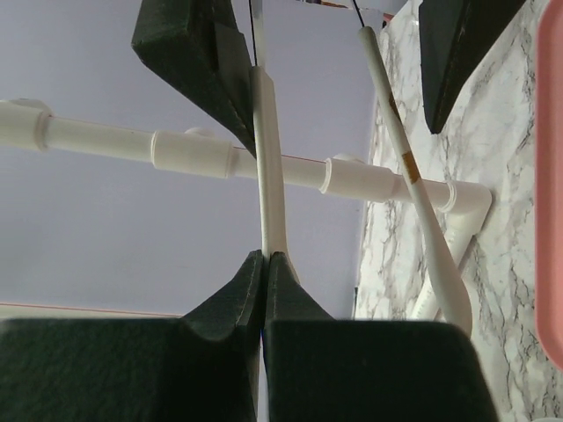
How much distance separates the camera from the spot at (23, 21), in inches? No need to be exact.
23 inches.
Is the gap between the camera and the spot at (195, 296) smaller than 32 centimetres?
No.
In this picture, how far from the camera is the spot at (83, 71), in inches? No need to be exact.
24 inches.
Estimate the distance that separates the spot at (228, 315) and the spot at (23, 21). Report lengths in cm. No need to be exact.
76 centimetres.
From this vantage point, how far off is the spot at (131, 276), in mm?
620 millimetres.
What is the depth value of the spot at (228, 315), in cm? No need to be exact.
8 centimetres.
